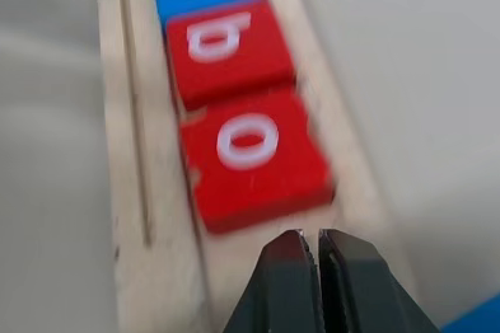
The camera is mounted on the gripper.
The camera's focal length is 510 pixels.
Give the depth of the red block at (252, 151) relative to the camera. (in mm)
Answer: Depth: 111 mm.
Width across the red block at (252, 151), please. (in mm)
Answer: Just about 26 mm.
